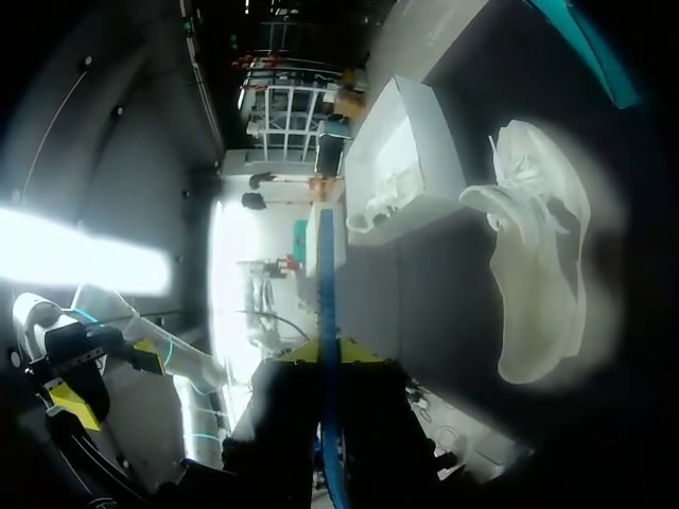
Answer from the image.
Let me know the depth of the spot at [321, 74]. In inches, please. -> 96 inches.
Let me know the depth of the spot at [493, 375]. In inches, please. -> 9 inches.
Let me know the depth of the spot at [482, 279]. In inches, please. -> 12 inches.
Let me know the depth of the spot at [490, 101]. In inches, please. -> 9 inches.
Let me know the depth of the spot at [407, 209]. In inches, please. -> 14 inches.
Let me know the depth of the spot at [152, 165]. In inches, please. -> 93 inches.
